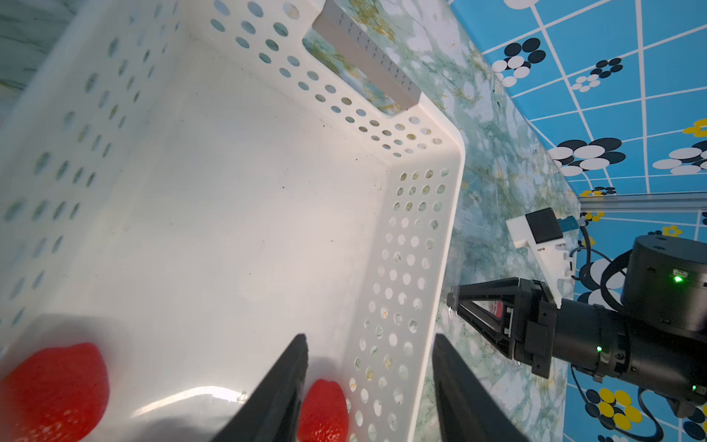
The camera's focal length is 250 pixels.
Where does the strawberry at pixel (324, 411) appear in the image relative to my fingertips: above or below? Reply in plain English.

In the image, the strawberry at pixel (324, 411) is below the fingertips.

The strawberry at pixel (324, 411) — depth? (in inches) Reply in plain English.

Along the camera's viewing axis, the strawberry at pixel (324, 411) is 7.5 inches out.

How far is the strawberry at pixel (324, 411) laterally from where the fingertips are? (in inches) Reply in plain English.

Measured left/right from the fingertips, the strawberry at pixel (324, 411) sits 1.2 inches left.

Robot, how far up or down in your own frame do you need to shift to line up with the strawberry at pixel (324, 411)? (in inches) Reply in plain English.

The tool-frame vertical offset from the gripper line to the strawberry at pixel (324, 411) comes out to 5.0 inches down.

